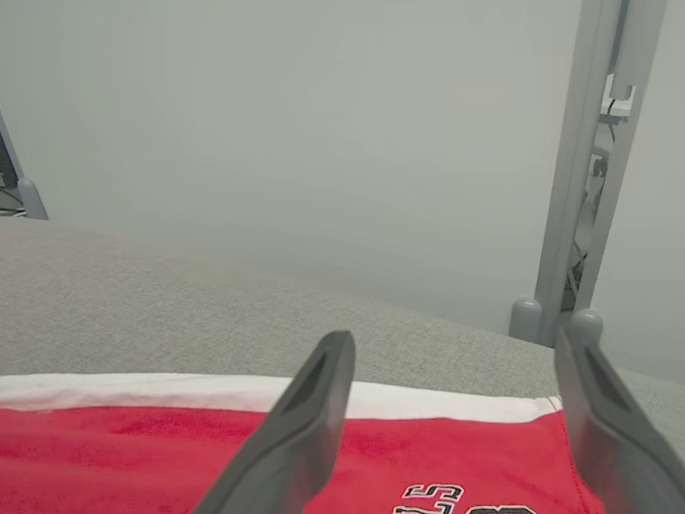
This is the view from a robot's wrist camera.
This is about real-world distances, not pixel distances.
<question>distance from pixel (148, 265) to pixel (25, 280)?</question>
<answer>8.3 centimeters.</answer>
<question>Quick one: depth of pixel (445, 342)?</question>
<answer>32.9 centimeters.</answer>
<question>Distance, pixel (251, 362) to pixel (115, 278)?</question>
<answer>16.6 centimeters.</answer>
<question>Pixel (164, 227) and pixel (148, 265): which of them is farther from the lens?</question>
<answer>Pixel (164, 227).</answer>
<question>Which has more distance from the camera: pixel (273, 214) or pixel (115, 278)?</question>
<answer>Pixel (273, 214).</answer>
